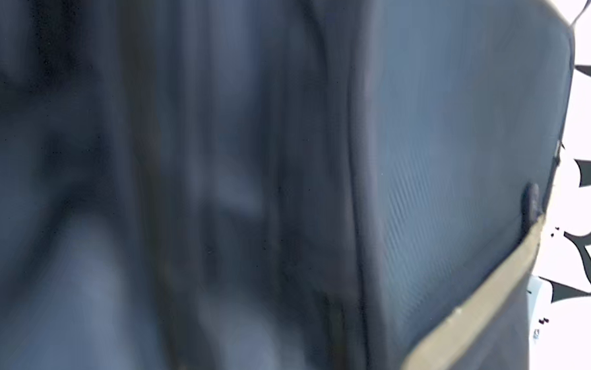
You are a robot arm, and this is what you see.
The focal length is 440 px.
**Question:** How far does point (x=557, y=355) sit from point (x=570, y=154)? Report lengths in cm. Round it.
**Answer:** ~30 cm

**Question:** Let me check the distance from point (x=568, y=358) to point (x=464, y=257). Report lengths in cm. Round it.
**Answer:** ~71 cm

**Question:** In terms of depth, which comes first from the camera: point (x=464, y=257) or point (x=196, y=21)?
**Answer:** Point (x=196, y=21)

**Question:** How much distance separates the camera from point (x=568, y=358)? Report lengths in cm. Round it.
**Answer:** ~69 cm

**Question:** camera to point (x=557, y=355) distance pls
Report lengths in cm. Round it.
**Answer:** ~70 cm

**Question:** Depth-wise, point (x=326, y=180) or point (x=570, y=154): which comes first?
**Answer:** Point (x=326, y=180)

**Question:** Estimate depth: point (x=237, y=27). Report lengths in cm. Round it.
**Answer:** ~7 cm

